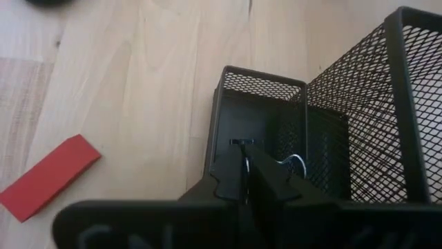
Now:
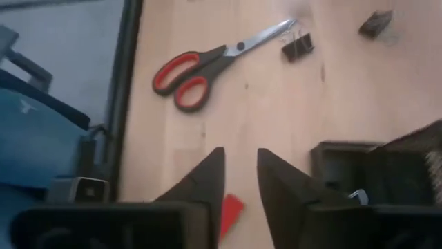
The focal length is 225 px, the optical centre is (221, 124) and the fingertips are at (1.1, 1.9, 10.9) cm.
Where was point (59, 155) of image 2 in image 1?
out of view
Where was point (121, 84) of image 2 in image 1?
out of view
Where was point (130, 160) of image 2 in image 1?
out of view
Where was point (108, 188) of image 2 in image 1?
out of view
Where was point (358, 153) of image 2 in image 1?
[273, 99]
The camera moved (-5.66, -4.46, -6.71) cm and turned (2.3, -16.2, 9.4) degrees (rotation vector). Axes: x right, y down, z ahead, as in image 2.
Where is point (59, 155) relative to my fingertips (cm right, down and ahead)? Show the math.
In image 1: out of view, so can't triangulate
Depth by eye ≈ 19.1 cm
Right of the camera ≈ -14.0 cm
Down from the camera ≈ 2.7 cm
From the fingertips = (right, down, depth) − fingertips = (-14.0, 2.7, 19.1) − (1.1, 1.9, 10.9) = (-15.1, 0.8, 8.2) cm
Is that point where the fingertips would close? no
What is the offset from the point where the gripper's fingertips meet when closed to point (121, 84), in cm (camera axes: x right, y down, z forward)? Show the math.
In image 1: out of view, so can't triangulate
Depth by eye ≈ 27.2 cm
Right of the camera = (x − centre x) × depth ÷ focal length = (121 − 221) × 27.2 ÷ 225 = -12.1 cm
Down from the camera = (y − centre y) × depth ÷ focal length = (84 − 124) × 27.2 ÷ 225 = -4.8 cm
From the fingertips = (right, down, depth) − fingertips = (-12.1, -4.8, 27.2) − (1.1, 1.9, 10.9) = (-13.2, -6.7, 16.3) cm
Is that point where the fingertips would close? no
